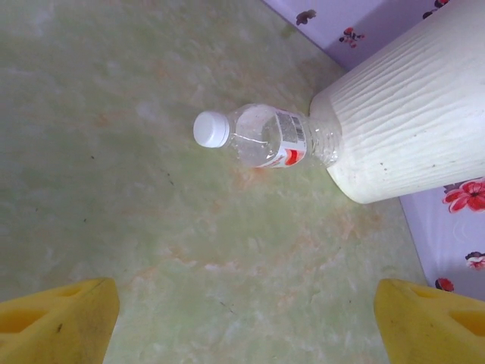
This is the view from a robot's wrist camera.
[request] How far is the white-capped bottle near x=267, y=136 from me, looking through this camera?
[reply] Around 11.5 inches.
[request] Which way must you shift to be aligned with the white-capped bottle near x=267, y=136: left or right?
[reply] Right.
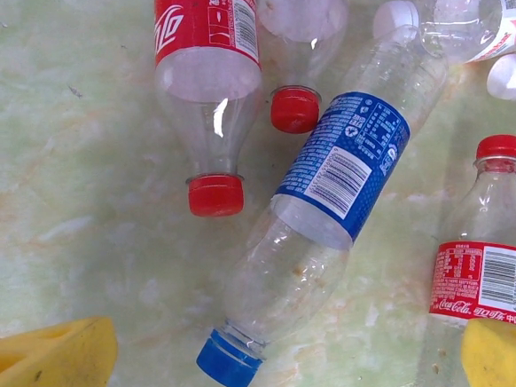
[request] How far is the blue-capped bottle near x=341, y=165 from me, looking through this camera?
[reply] Around 7.2 inches.
[request] Which way must you shift to be aligned with the blue-capped bottle near x=341, y=165: left or right?
[reply] Right.
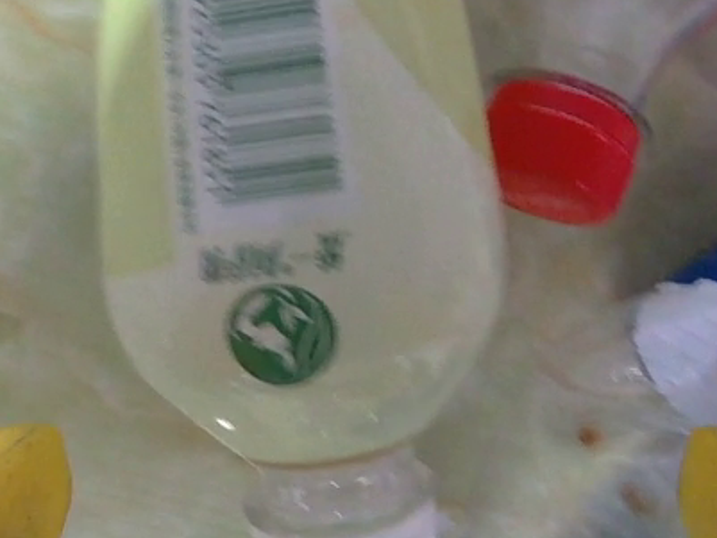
[request] How far is the pale yellow-green bottle near x=303, y=127 from me, looking through this camera?
[reply] Around 3.4 inches.
